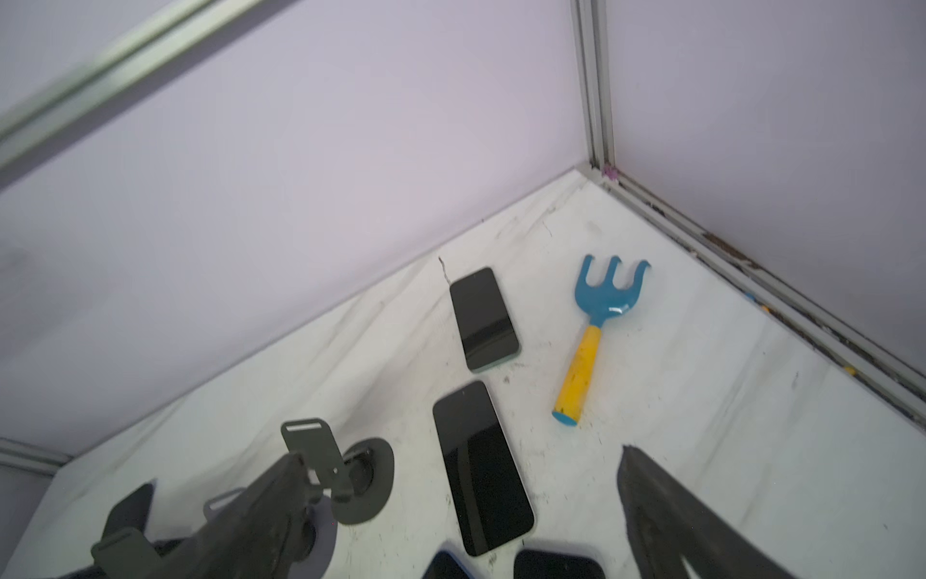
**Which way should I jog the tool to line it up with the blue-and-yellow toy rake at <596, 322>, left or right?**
Right.

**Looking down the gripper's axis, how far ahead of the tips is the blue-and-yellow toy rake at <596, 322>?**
245 mm.

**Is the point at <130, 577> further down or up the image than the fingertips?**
Down.

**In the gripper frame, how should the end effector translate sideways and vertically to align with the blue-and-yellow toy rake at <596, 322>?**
153 mm right, 111 mm down.

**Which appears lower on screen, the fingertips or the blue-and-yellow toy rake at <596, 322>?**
The fingertips.

